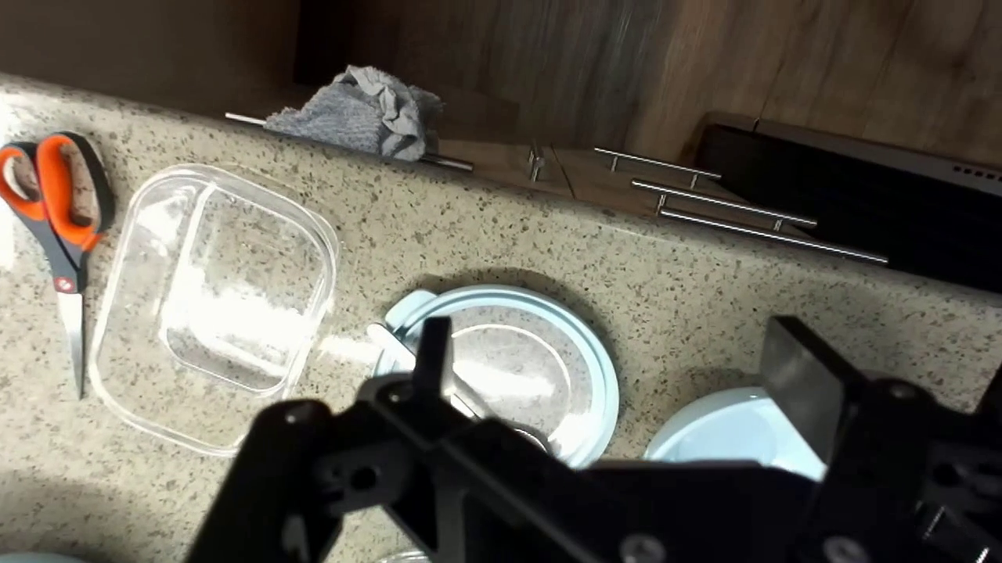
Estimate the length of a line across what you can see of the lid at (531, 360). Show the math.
True span ≈ 16.5 cm
Endpoints: (444, 293), (614, 425)
Span in the image = √((614 - 444)² + (425 - 293)²) = 215 px
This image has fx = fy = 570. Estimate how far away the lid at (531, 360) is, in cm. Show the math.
Distance = focal length · true span / span in the image = 570 · 16.5 / 215 = 43.7 cm
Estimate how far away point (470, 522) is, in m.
0.10
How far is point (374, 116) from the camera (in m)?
0.46
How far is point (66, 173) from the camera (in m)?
0.39
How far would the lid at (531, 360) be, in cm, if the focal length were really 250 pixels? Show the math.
Distance = focal length · true span / span in the image = 250 · 16.5 / 215 = 19.2 cm
